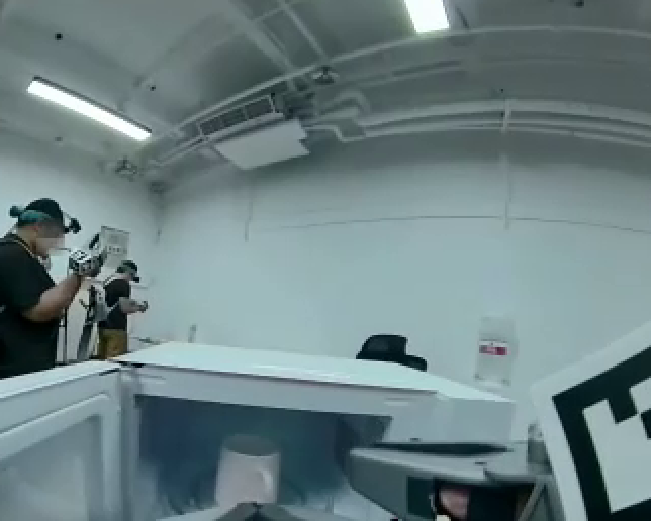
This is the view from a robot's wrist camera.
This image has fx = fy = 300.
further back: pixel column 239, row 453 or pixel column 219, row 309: Pixel column 219, row 309
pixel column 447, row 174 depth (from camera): 9.2 feet
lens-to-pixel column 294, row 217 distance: 11.0 feet
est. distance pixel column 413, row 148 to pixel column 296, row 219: 4.4 feet
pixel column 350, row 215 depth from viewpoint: 10.1 feet
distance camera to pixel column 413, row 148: 9.9 feet
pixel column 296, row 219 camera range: 10.9 feet
